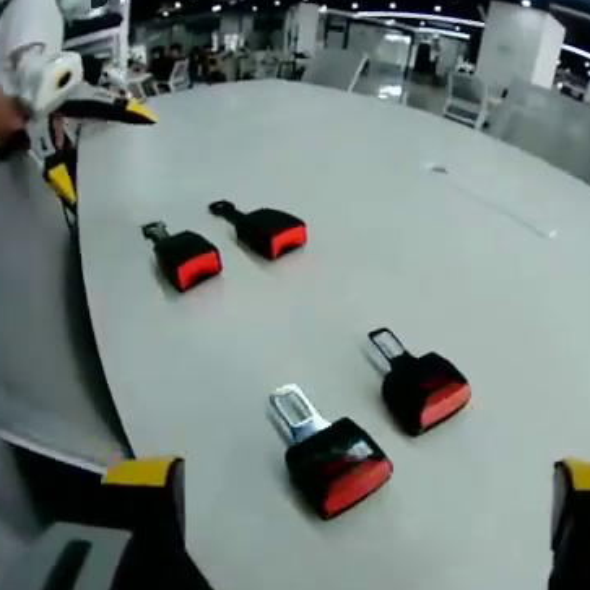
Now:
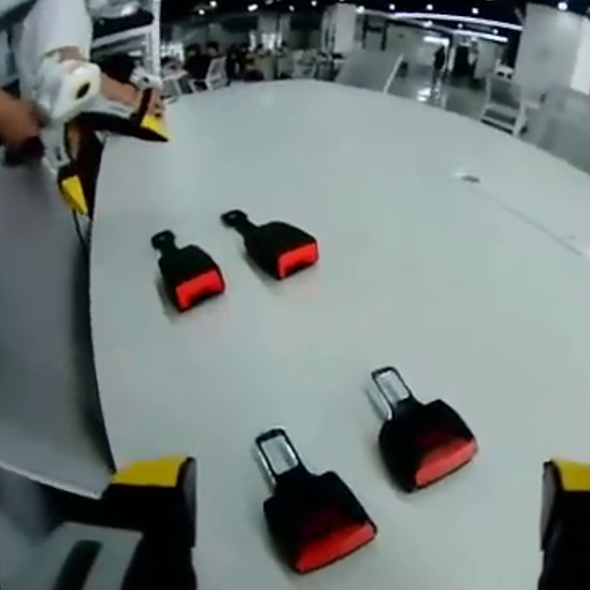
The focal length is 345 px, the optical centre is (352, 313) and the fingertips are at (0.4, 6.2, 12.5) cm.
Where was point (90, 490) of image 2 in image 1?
[98, 464]
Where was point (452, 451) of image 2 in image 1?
[451, 393]
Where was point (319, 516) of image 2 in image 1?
[339, 459]
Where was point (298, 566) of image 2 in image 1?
[324, 509]
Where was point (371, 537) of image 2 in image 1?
[388, 476]
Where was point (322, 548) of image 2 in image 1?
[345, 490]
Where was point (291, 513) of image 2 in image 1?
[311, 461]
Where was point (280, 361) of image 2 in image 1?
[281, 330]
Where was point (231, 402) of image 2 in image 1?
[238, 369]
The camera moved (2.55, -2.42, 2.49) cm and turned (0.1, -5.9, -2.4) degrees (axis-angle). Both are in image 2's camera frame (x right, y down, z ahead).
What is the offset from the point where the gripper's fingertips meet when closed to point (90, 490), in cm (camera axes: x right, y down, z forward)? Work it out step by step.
Match in image 1: (98, 464)
Lens distortion: too large to triangulate
Estimated depth ≈ 15.0 cm
Right of the camera ≈ -16.8 cm
Down from the camera ≈ 11.3 cm
Offset = (right, down, depth) - fingertips = (-16.8, 11.3, 15.0) - (0.4, 6.2, 12.5) = (-17.2, 5.1, 2.5) cm
Between the fingers? no
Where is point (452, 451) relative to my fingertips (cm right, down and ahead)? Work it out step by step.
Match in image 1: (451, 393)
Lens distortion: too large to triangulate
Estimated depth ≈ 18.5 cm
Right of the camera ≈ 5.9 cm
Down from the camera ≈ 8.1 cm
Offset = (right, down, depth) - fingertips = (5.9, 8.1, 18.5) - (0.4, 6.2, 12.5) = (5.5, 1.9, 6.0) cm
Between the fingers? no
